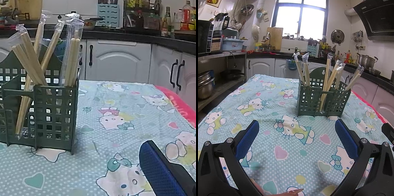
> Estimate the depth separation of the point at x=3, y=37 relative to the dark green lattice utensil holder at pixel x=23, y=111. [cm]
90.0
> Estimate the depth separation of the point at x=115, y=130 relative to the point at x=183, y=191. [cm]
32.6
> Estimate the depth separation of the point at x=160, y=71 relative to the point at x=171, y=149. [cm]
77.7
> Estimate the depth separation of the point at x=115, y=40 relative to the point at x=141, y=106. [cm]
70.0
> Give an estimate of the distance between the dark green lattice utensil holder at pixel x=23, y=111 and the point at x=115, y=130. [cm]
18.2
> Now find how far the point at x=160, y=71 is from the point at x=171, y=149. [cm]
83.9
